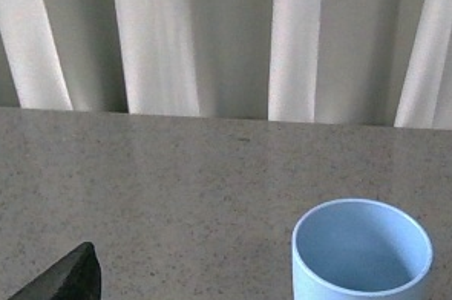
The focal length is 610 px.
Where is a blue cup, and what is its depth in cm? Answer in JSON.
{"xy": [362, 254], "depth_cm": 39.7}
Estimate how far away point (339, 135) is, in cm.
64.7
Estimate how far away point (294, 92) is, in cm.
64.5
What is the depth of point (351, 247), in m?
0.395
